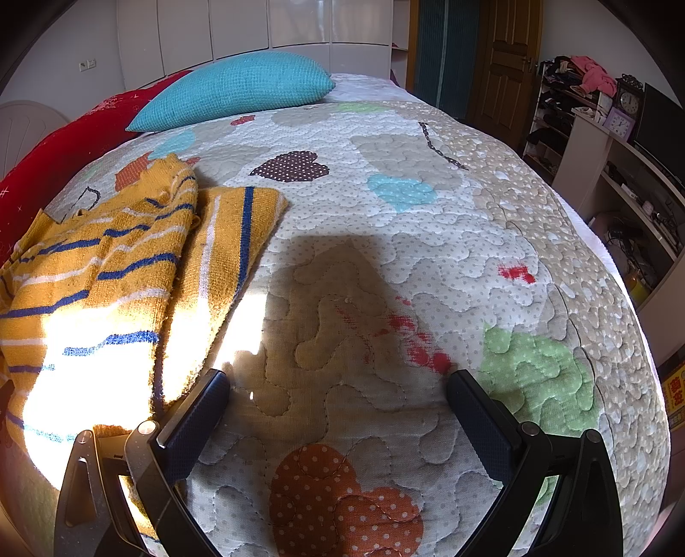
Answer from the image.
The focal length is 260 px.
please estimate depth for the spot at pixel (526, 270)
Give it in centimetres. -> ~13.7 cm
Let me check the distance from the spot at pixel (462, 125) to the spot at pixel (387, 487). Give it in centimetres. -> ~43.0 cm
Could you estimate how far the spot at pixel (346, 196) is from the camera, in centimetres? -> ~18.8 cm
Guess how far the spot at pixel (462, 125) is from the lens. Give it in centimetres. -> ~30.3 cm
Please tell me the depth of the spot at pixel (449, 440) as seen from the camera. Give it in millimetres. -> ~88 mm
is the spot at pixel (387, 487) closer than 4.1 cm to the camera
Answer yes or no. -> No
